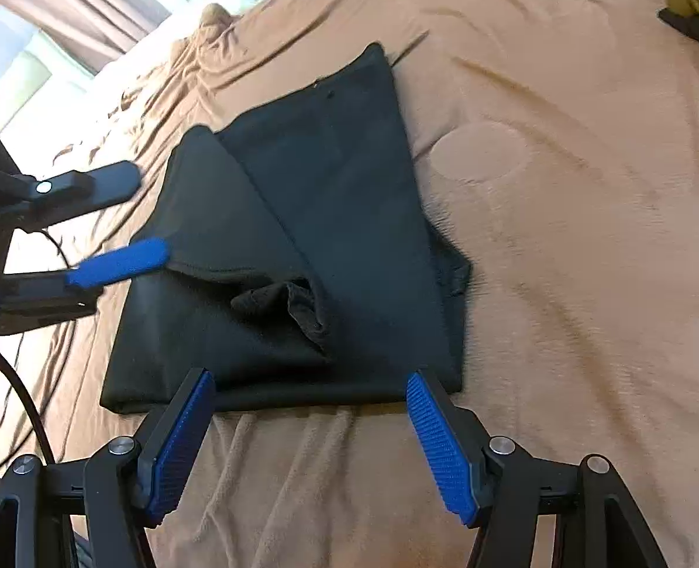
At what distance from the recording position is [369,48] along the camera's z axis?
11.46 inches

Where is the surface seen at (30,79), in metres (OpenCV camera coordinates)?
(-1.346, -0.910, 0.986)

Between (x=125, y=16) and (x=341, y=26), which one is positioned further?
(x=125, y=16)

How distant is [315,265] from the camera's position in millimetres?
204

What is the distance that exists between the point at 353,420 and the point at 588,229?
0.138m

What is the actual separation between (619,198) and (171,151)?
448mm

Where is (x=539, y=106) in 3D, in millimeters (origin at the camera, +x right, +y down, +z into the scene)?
(117, -105, 186)

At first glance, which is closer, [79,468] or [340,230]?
[79,468]

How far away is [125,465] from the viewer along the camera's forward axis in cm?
6.3

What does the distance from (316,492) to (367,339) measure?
0.245ft

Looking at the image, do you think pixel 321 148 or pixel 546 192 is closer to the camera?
pixel 546 192

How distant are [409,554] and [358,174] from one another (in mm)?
202

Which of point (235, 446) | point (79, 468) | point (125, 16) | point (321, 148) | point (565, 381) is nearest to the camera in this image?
point (79, 468)

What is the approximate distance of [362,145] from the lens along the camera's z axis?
23.2cm

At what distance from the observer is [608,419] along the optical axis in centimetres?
11.1

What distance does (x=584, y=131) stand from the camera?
0.164m

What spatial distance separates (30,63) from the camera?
975 millimetres

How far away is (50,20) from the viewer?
883 mm

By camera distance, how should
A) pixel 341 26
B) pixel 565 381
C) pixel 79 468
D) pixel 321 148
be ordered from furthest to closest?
pixel 341 26
pixel 321 148
pixel 565 381
pixel 79 468

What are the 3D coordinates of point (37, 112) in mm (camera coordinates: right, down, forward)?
(-1266, -728, 1024)

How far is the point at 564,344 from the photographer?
13.2 centimetres

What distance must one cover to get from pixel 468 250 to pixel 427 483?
0.104 meters

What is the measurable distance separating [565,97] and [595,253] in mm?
109
